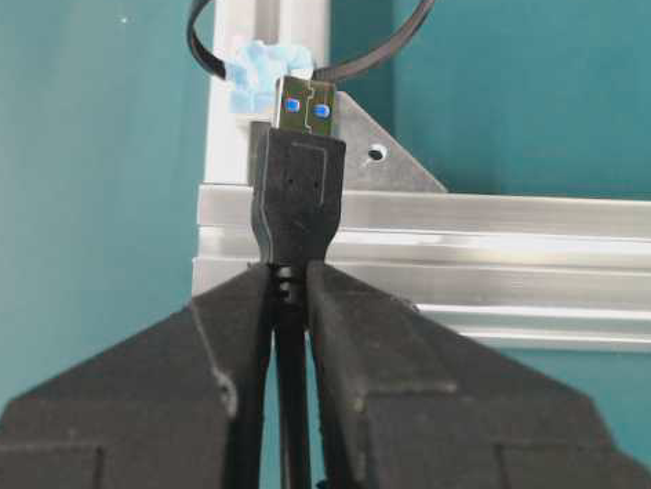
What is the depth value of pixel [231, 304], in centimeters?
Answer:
Close to 12.3 centimeters.
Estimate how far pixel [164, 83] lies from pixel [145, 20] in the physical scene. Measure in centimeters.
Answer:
Looks like 2.2 centimeters.
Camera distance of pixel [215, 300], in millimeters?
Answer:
The depth is 124 millimeters.
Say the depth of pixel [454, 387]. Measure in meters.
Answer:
Roughly 0.086 meters from the viewpoint.
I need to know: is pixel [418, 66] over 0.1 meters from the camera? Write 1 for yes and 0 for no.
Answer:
1
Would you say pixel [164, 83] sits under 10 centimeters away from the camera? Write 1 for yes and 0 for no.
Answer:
0
